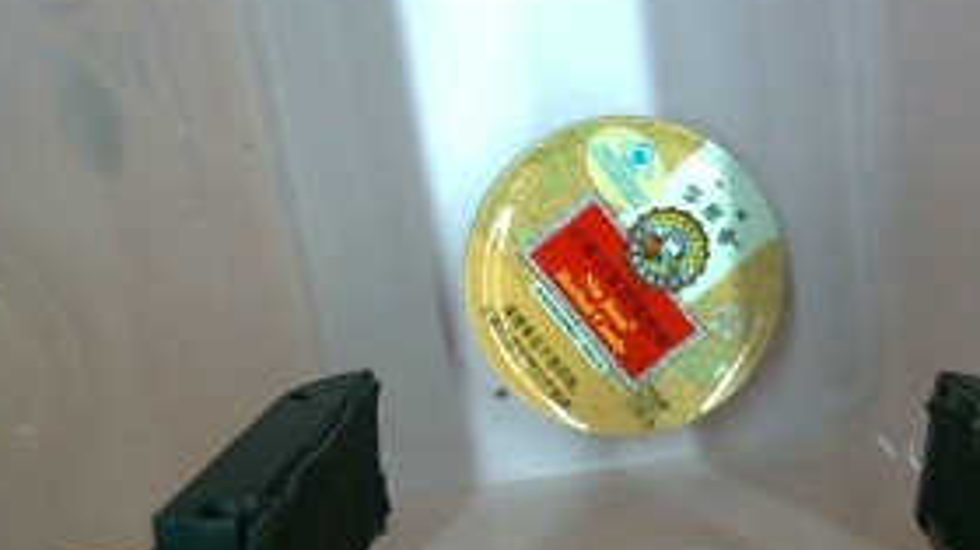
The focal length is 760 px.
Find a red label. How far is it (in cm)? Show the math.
Position in the image: (638, 324)
Endpoints: (563, 230), (665, 354)
Size in the image = sqrt((665 - 563)^2 + (354 - 230)^2) = 161 px
True size ≈ 3.5 cm
Distance = focal length * true size / size in the image = 760 * 3.5 / 161 = 16.5 cm
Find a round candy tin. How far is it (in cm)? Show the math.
Position in the image: (624, 250)
Endpoints: (467, 275), (782, 275)
Size in the image = 782 - 467 = 315 px
True size ≈ 6.8 cm
Distance = focal length * true size / size in the image = 760 * 6.8 / 315 = 16.4 cm
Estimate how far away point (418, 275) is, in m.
0.187
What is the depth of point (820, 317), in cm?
18.9
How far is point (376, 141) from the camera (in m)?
0.181
